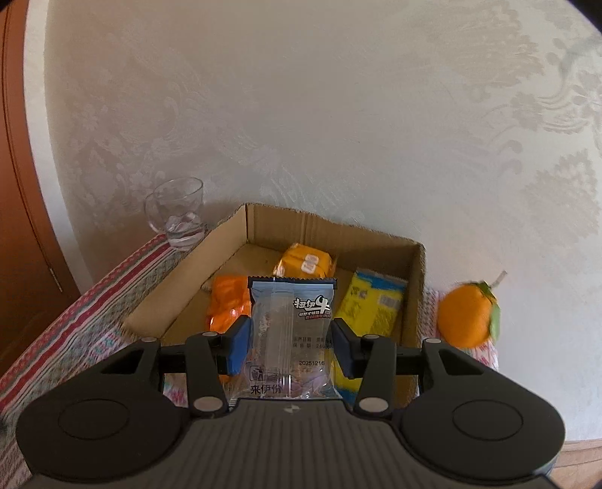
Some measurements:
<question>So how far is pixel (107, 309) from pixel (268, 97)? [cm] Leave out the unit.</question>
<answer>35</answer>
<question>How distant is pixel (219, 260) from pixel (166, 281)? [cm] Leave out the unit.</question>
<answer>11</answer>
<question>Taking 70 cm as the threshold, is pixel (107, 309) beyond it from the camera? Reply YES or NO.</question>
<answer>NO</answer>
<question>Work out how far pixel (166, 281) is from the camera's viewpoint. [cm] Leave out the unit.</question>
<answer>27</answer>
